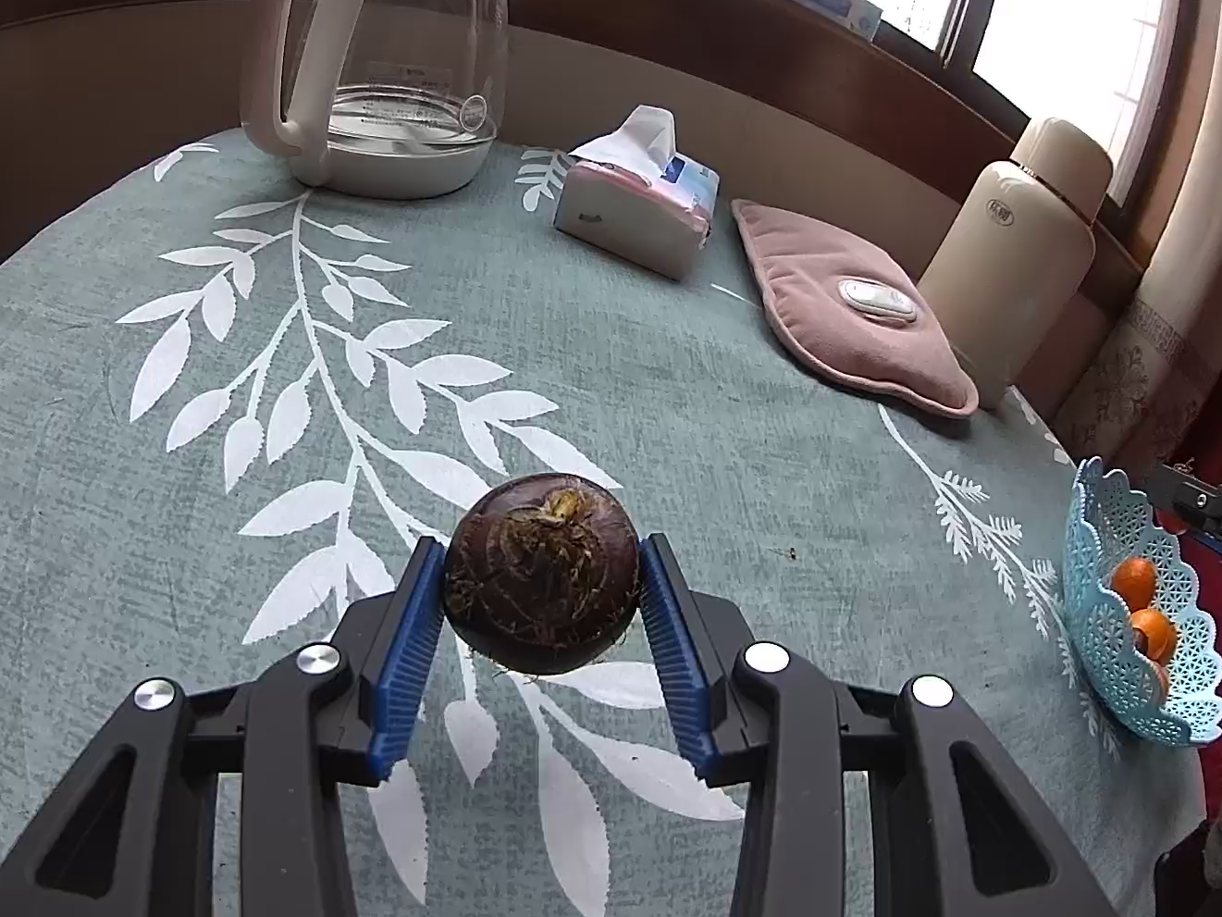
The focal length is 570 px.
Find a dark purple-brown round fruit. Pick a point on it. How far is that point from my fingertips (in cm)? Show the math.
Where the fingertips would meet: pixel (541, 553), depth ~ 13.1 cm
Dark purple-brown round fruit: pixel (545, 555), depth ~ 10.5 cm
Forward = object depth - fingertip depth = 10.5 - 13.1 = -2.6 cm
Right of the fingertips ~ 0.1 cm
Down from the fingertips ~ -0.6 cm
Total distance = sqrt(forward**2 + right**2 + down**2) = sqrt((-2.6)**2 + 0.1**2 + (-0.6)**2) = 2.7 cm
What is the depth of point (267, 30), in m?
0.221
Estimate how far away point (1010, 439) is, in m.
0.336
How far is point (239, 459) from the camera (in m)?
0.163
